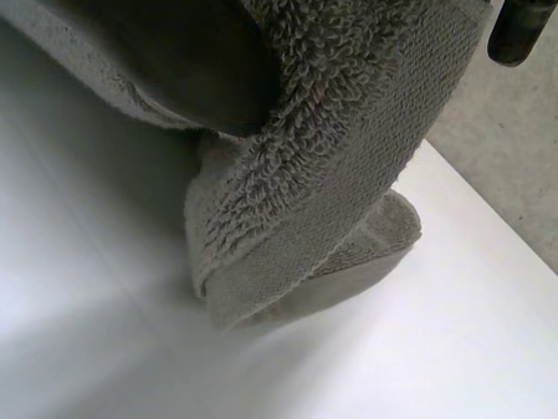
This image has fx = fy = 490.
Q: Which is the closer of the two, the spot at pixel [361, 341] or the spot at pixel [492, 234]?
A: spot at pixel [361, 341]
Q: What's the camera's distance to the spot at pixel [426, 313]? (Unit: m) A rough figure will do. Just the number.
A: 0.37
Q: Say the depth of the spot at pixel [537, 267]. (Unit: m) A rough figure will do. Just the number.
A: 0.59
